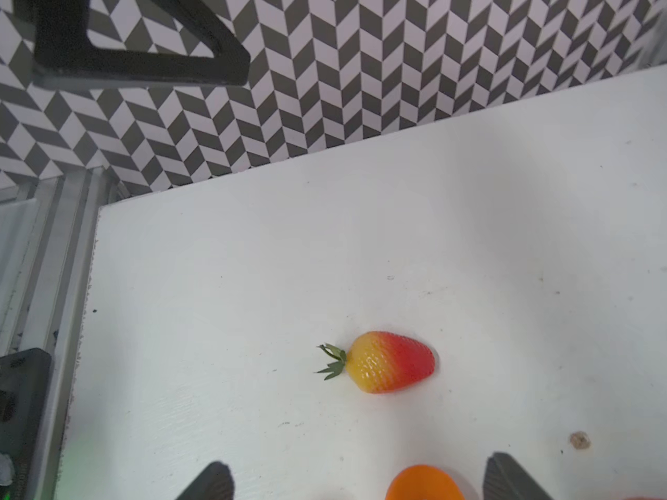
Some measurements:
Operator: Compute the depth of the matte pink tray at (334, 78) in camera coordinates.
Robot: I can't answer that: there isn't a matte pink tray in the photo.
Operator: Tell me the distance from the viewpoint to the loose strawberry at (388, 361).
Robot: 23.3cm.
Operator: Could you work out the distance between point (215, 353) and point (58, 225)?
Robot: 23.7cm.
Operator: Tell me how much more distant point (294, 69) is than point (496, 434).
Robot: 19.9cm.
